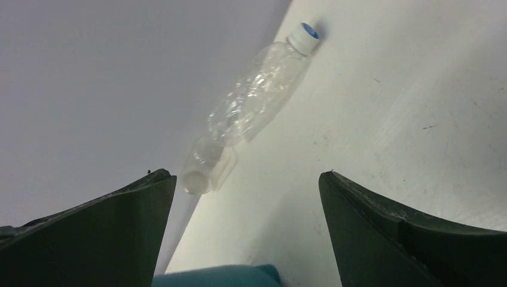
[request] Going to the white cap near x=303, y=39 and then back again, does the gripper move leftward first, in the camera's view? Format: JSON
[reply] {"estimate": "no"}
[request] Sweeping your gaze down the frame from its upper edge, which would you notice first, the bottle near x=266, y=86 or the white cap near x=303, y=39? Format: JSON
[reply] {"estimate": "the white cap"}
